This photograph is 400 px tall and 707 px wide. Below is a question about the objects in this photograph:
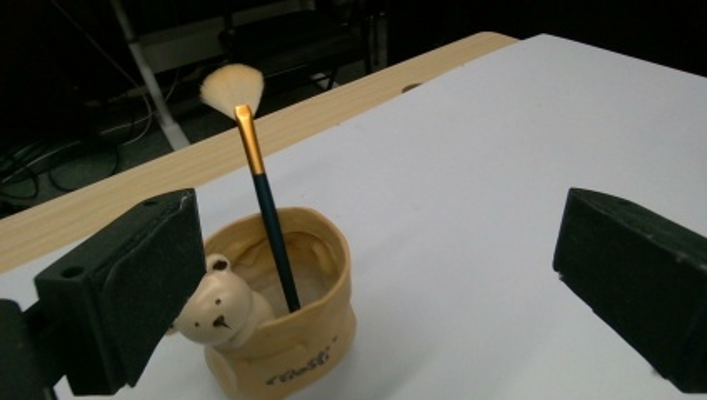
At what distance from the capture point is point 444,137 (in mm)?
361

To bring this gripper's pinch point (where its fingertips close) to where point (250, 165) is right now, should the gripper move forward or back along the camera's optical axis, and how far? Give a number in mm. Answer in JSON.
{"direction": "forward", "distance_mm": 58}

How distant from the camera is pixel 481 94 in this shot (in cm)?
41.9

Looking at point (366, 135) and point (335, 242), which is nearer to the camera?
point (335, 242)

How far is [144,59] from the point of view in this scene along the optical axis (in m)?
1.283

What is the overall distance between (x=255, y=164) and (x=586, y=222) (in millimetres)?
134

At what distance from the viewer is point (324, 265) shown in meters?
0.199

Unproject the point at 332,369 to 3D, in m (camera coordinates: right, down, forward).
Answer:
(-0.010, 0.093, 0.197)

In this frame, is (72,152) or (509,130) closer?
(509,130)

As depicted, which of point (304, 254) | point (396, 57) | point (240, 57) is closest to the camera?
point (304, 254)

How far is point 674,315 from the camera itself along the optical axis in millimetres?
61

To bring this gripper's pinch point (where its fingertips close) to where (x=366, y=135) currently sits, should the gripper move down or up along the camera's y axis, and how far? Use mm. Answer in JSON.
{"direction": "up", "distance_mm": 71}

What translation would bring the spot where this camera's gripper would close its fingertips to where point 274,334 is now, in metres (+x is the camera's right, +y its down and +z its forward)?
(-0.043, 0.049, 0.037)

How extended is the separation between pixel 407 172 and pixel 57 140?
165.8 centimetres

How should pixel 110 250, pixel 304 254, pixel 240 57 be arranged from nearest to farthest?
pixel 110 250, pixel 304 254, pixel 240 57

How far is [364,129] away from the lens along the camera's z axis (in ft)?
1.233

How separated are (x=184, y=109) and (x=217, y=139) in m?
1.420

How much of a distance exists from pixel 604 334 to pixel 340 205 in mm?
194

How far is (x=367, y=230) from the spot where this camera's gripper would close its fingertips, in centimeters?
16.4

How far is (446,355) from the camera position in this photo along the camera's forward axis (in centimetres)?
20.5

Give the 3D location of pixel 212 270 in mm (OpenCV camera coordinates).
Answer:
(-52, 27, 135)

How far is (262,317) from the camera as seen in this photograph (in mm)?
148

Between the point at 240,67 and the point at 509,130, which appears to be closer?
the point at 240,67

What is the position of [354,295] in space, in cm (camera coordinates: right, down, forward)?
(0.2, 6.3, 23.5)

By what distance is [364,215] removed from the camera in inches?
11.29

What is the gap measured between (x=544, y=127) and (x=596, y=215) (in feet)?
1.104

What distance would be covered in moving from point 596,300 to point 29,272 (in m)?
0.335
